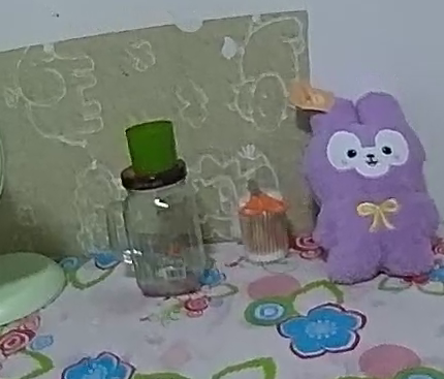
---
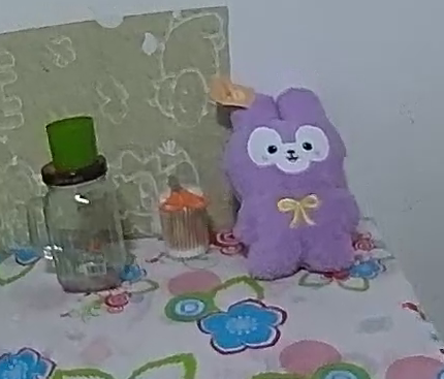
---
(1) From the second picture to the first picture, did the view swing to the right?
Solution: no
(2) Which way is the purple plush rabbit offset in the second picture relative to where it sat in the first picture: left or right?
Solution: left
